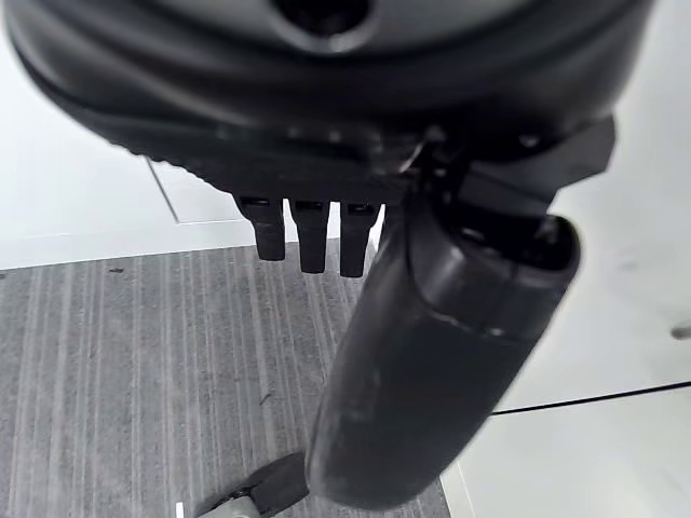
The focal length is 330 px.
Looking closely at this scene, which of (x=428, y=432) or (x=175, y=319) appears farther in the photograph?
(x=175, y=319)

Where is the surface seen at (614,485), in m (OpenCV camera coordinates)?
(0.192, 0.159, 0.241)

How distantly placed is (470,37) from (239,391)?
2.156 ft

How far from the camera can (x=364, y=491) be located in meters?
0.084

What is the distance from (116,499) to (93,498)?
35mm

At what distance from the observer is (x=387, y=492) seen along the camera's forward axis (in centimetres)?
8.4

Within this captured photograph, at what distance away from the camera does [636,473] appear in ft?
0.729

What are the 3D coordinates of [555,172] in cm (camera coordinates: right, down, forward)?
(3.3, -1.7, 5.5)

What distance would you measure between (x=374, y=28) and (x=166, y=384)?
0.691 meters

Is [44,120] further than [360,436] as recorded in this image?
Yes

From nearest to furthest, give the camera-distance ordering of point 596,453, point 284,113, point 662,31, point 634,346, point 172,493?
point 284,113 < point 662,31 < point 634,346 < point 596,453 < point 172,493

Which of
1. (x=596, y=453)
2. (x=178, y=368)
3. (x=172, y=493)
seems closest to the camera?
(x=596, y=453)

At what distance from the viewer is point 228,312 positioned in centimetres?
66.1

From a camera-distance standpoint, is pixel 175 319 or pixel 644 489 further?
pixel 175 319

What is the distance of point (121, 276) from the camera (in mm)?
660

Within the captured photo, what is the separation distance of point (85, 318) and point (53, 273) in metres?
0.124

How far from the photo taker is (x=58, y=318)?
608 millimetres

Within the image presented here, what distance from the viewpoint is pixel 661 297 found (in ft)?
0.622

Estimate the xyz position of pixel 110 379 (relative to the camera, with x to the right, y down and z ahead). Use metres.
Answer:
(-0.441, 0.189, 0.581)

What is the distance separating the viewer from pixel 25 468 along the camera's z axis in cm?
50.3

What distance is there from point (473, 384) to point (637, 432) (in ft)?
0.802

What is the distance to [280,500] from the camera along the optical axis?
0.532 metres

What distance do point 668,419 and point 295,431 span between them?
530 millimetres
